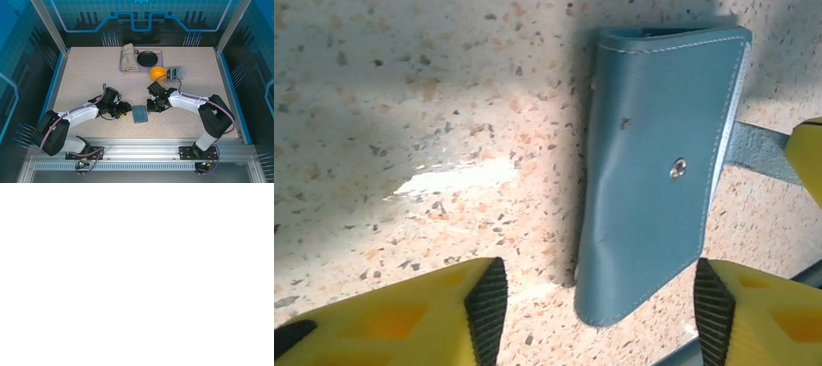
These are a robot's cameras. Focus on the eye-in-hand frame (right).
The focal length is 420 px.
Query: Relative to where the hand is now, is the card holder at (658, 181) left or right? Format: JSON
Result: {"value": "right"}
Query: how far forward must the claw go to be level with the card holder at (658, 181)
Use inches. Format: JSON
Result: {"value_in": 2.3}
